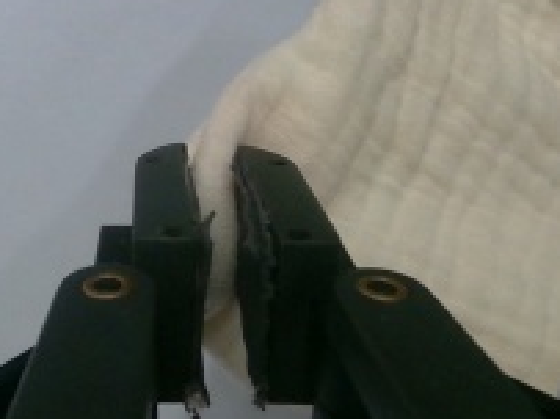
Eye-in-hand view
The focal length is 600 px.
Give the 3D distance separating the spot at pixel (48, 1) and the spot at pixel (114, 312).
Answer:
~18.7 cm.
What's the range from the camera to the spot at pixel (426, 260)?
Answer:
~16.6 cm.
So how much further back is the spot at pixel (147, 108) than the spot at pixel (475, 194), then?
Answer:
~2.6 cm.
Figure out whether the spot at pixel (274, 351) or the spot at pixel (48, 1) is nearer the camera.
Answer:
The spot at pixel (274, 351).
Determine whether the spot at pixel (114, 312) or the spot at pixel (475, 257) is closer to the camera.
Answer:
The spot at pixel (114, 312).
